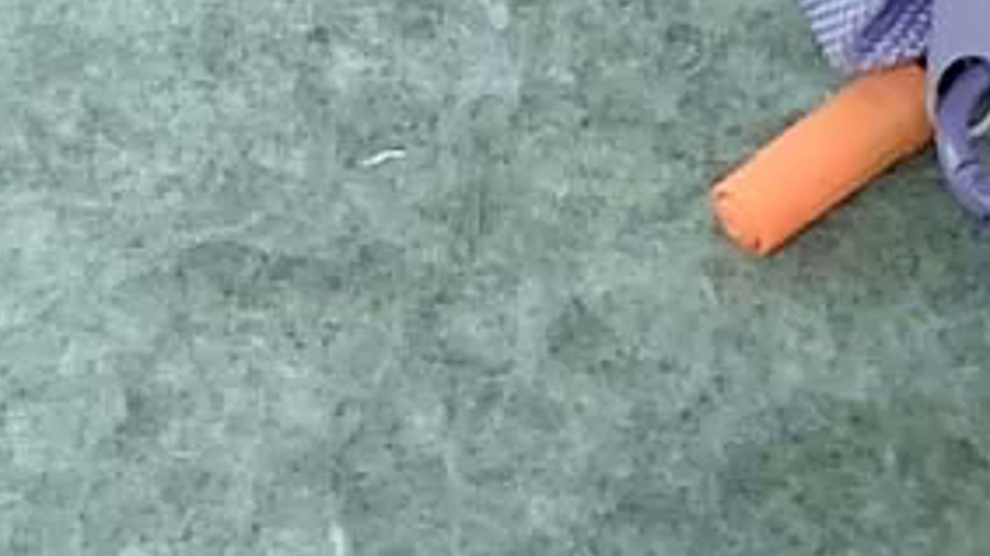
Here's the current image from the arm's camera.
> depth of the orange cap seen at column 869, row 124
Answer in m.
0.172 m
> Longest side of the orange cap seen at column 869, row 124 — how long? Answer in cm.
2.5 cm
